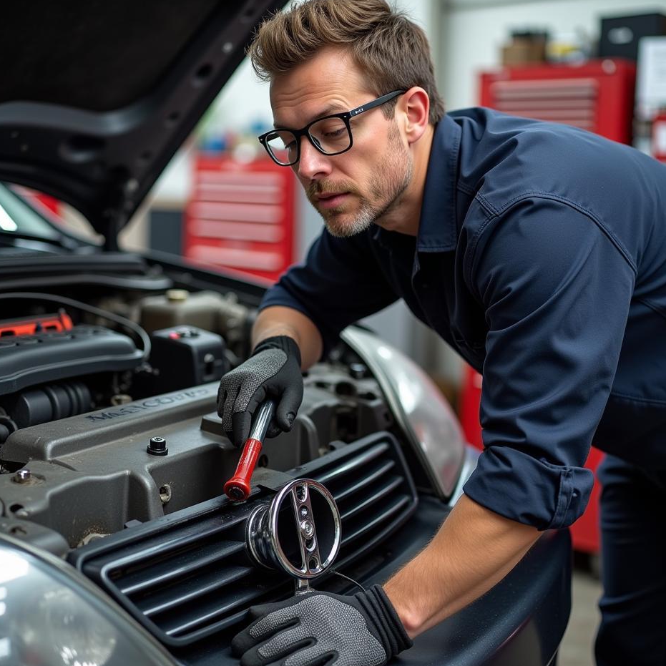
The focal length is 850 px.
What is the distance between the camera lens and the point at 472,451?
1.71 m

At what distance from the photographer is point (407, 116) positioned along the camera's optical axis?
4.23ft

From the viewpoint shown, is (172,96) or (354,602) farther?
(172,96)

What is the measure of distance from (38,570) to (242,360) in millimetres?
927

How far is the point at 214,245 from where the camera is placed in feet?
15.3

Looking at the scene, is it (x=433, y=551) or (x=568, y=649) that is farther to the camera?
(x=568, y=649)

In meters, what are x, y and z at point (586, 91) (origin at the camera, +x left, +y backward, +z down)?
(-0.88, -2.94, -0.84)

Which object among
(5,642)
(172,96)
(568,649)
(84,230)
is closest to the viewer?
(5,642)

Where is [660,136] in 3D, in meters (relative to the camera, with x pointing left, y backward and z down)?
(-1.08, -2.80, -0.65)

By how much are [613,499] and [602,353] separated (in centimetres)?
78

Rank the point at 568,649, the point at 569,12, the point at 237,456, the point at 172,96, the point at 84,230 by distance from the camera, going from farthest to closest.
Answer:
the point at 84,230 > the point at 569,12 > the point at 568,649 > the point at 172,96 > the point at 237,456

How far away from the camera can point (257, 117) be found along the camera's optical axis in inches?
207

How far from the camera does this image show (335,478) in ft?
3.95

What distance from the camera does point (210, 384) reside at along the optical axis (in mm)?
1425

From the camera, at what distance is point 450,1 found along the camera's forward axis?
430 cm

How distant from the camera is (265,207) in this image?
4.29m

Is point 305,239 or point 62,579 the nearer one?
point 62,579

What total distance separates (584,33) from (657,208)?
252cm

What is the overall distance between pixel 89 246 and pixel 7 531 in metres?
1.29

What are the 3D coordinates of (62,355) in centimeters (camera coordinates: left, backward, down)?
(42, -130, 3)

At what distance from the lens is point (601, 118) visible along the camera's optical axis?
296 centimetres

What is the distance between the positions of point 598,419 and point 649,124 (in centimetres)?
213

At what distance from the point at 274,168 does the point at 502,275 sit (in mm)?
3281
